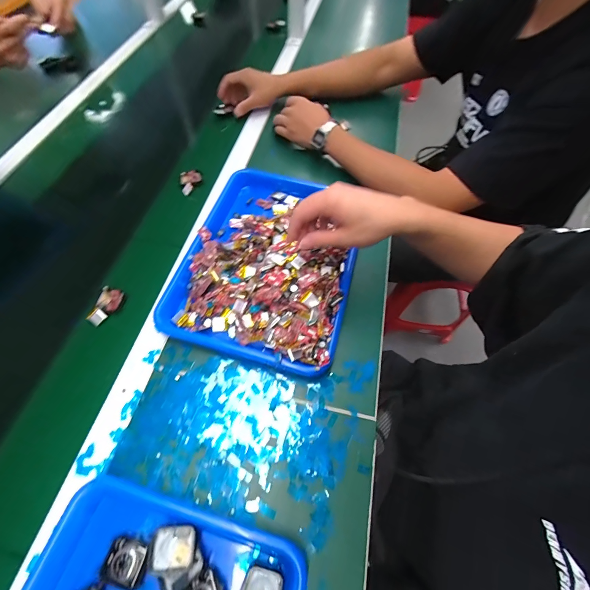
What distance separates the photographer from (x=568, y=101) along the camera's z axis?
390 mm

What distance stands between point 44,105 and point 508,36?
3.921ft

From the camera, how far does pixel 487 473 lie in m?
0.266

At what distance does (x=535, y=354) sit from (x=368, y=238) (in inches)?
7.70

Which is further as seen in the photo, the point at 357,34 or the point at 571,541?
the point at 357,34

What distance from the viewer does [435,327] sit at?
1.043 m

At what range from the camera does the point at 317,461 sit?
13.57 inches

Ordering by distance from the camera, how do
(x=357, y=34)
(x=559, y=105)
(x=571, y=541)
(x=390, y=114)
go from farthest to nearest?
(x=357, y=34)
(x=390, y=114)
(x=559, y=105)
(x=571, y=541)

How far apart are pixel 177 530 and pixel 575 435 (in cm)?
36.5

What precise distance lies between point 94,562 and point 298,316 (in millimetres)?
327

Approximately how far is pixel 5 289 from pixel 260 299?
0.765m

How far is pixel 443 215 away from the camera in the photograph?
35.0cm

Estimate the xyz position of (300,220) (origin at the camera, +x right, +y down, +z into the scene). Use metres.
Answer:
(0.007, -0.090, 0.350)

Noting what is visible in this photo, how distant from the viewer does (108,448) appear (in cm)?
34.1

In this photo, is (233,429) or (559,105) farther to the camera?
(559,105)

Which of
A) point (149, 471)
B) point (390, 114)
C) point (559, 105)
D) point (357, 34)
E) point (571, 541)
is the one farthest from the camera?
point (357, 34)

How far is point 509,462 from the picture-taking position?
0.827ft

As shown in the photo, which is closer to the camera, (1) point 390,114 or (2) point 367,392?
(2) point 367,392

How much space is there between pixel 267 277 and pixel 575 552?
36.6cm

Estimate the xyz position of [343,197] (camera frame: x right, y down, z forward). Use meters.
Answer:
(0.053, -0.107, 0.319)

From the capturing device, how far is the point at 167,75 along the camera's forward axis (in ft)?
3.124

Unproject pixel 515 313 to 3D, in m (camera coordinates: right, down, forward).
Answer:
(0.267, 0.022, 0.352)

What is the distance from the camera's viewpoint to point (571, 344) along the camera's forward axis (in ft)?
0.806
